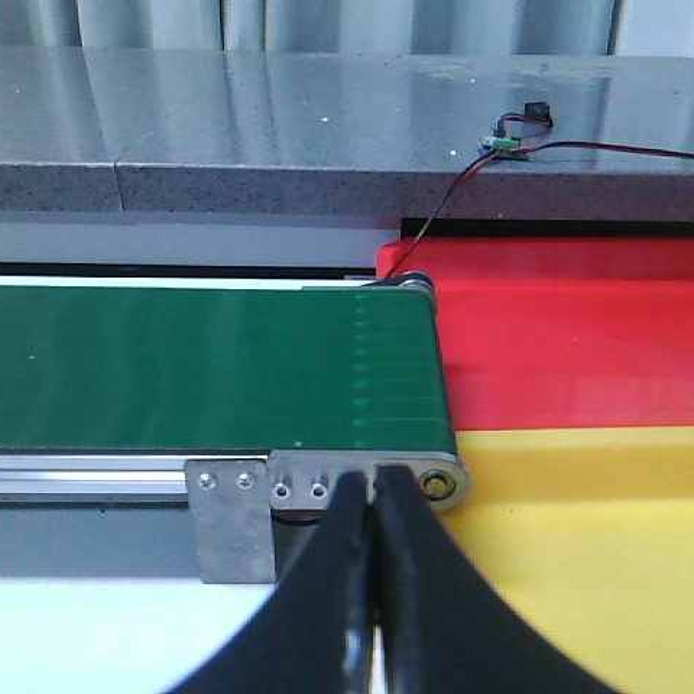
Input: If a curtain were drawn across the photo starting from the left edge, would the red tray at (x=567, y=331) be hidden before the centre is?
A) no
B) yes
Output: A
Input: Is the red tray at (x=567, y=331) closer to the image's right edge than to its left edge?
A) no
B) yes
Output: B
